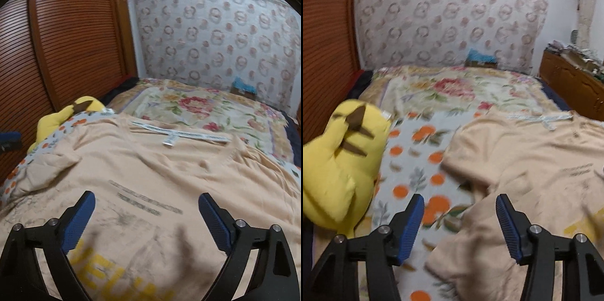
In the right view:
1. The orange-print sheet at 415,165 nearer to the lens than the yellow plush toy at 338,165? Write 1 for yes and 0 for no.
1
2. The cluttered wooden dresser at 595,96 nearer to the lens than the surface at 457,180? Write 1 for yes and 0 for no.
0
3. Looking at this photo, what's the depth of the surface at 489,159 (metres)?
Estimated at 0.224 m.
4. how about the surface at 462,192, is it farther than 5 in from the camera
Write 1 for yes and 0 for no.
1
